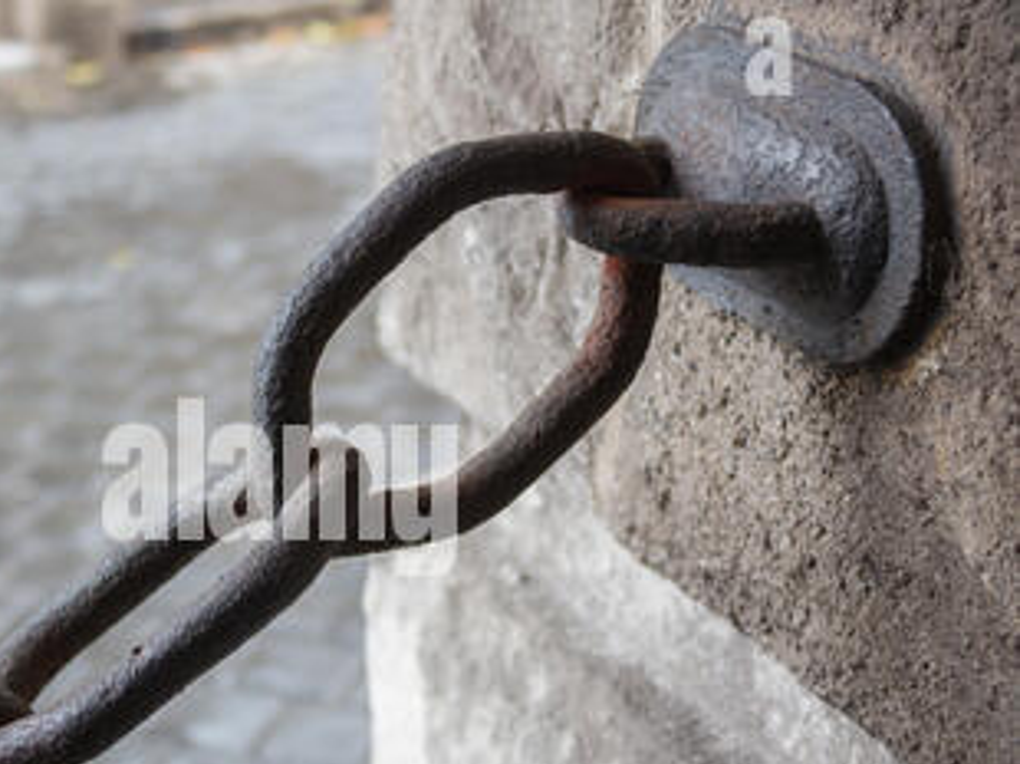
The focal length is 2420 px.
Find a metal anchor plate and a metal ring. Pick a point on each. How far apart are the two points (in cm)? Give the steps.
Metal anchor plate: pixel (814, 169), depth: about 64.8 cm
Metal ring: pixel (162, 653), depth: about 61.5 cm
Difference across the image: about 21.5 cm
Depth difference = 64.8 - 61.5 = 3.3 cm
Distance = sqrt(difference across the image^2 + depth difference^2) = sqrt(21.5^2 + 3.3^2) = 21.8 cm
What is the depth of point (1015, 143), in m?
0.613
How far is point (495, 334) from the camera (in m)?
0.890
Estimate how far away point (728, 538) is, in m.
0.765
